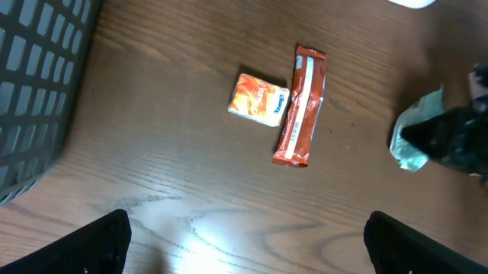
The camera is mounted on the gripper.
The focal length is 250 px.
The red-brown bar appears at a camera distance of 34.6 centimetres.
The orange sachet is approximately 7.4 centimetres in width.
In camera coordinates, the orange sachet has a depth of 33.3 centimetres.
